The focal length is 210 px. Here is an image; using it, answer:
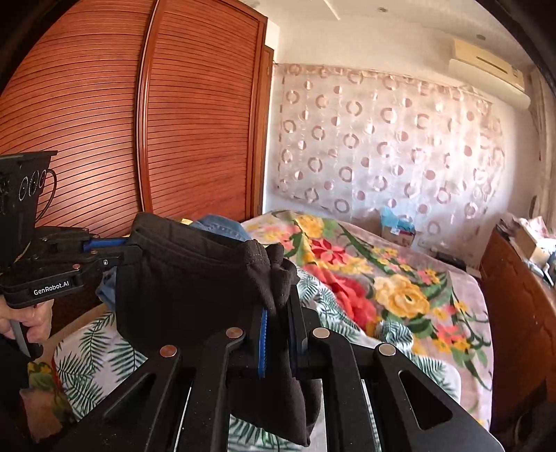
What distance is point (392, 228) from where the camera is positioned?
5.324ft

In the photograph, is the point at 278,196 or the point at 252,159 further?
the point at 278,196

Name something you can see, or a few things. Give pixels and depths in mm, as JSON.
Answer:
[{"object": "bed", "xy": [393, 278], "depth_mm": 933}]

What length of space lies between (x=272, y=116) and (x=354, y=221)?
1373mm

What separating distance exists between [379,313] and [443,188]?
4.656ft

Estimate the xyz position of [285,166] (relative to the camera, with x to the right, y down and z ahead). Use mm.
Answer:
(93, -755, 2170)

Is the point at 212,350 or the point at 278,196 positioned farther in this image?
the point at 278,196

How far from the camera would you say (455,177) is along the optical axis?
51.19 inches

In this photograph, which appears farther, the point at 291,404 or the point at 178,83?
the point at 178,83

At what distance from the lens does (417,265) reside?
103.2 cm

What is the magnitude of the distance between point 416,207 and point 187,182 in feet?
5.879

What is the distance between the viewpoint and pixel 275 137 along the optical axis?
2.103 meters

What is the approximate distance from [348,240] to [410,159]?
1039 mm

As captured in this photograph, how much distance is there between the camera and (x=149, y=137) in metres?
0.667

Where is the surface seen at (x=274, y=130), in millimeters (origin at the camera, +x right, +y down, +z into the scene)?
(-24, -1140, 2081)

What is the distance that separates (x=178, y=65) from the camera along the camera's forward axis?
2.004 ft

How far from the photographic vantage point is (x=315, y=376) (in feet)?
0.213

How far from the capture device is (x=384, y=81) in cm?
132.8
